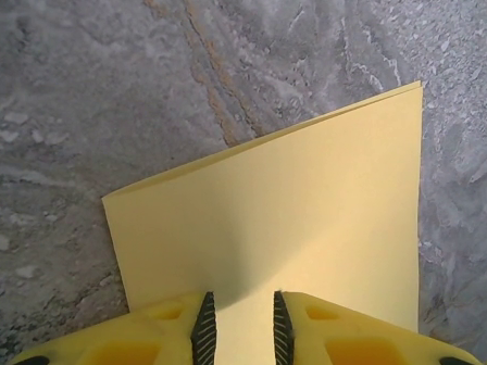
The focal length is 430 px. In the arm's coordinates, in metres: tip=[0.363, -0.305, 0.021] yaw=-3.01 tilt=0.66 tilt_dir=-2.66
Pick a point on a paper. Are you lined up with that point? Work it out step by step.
Paper: pixel (297, 210)
Going straight down, the gripper lands at: (227, 303)
Gap right in the picture ≈ 0.020 m
Gap up in the picture ≈ 0.019 m
Picture right, in the arm's axes = (cos(yaw), sin(yaw)) = (cos(-3.01), sin(-3.01)) = (-0.991, -0.131)
Picture up, in the arm's axes = (-sin(yaw), cos(yaw)) = (0.131, -0.991)
Move = gap right × picture right + gap up × picture up = 0.020 × (-0.991, -0.131) + 0.019 × (0.131, -0.991) = (-0.017, -0.021) m
New position = tip + move = (0.363, -0.305) + (-0.017, -0.021) = (0.346, -0.326) m
Distance to move = √((-0.017)² + (-0.021)²) = 0.027 m
Lined up (within 0.02 m)? 0.027 ≥ 0.02, so no
